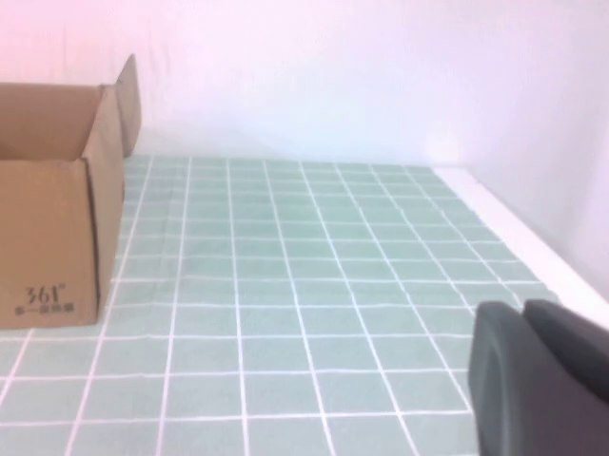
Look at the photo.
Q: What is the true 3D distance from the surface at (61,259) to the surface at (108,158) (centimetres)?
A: Best guess: 11.2 centimetres.
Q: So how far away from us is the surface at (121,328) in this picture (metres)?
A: Depth: 0.422 metres.
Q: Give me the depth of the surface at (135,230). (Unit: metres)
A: It's about 0.555 metres away.
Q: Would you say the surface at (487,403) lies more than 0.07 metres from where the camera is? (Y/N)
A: Y.
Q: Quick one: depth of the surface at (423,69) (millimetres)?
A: Around 732 millimetres.
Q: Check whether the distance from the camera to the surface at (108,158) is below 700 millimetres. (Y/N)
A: Y.
